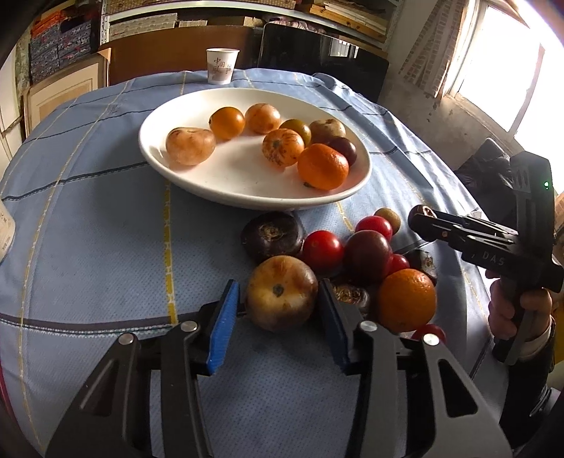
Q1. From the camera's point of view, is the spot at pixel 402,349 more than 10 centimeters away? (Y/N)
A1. N

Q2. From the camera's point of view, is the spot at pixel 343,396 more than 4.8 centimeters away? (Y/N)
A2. Y

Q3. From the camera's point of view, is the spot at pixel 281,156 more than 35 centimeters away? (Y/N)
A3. N

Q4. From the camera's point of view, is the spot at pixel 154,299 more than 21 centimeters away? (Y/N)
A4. N

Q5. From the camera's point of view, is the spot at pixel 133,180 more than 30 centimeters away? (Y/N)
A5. N

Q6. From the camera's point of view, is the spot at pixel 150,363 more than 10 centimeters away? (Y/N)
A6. N

